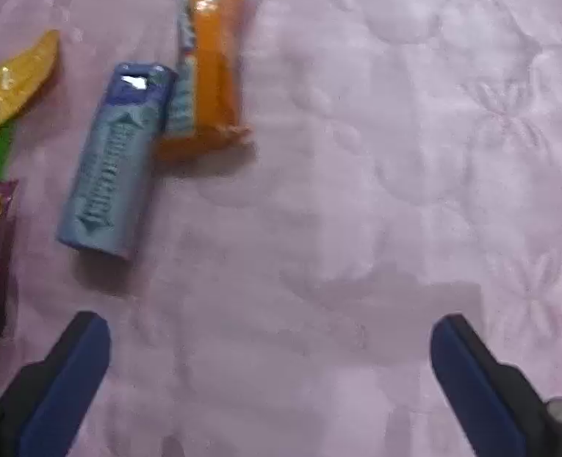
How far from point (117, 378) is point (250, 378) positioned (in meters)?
0.051

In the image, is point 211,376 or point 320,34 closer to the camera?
point 211,376

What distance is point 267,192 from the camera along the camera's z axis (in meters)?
0.168

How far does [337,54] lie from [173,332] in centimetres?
13.1

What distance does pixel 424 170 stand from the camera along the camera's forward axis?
161 mm

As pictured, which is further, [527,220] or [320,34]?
[320,34]

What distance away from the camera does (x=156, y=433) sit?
0.147 metres

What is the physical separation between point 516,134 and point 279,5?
12.1cm

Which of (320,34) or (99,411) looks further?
(320,34)

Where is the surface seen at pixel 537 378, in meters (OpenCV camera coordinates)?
(0.090, 0.054, 0.134)

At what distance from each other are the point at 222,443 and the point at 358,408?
4.8cm

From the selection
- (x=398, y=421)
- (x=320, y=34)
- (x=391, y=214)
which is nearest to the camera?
(x=398, y=421)

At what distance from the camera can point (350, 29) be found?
0.184 metres

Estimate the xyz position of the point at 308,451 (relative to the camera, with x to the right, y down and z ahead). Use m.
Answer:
(0.010, 0.076, 0.140)

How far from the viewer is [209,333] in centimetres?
15.5

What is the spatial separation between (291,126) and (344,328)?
8.0cm

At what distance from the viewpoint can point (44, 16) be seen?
0.218m

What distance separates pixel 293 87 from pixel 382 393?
12.3 centimetres

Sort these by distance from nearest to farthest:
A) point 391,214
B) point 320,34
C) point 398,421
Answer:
point 398,421, point 391,214, point 320,34

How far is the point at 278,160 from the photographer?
171 millimetres

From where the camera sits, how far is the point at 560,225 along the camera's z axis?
0.483ft

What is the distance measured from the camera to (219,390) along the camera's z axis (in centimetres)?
14.9

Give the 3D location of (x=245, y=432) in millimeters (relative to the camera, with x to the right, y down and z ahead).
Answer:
(-12, 71, 144)
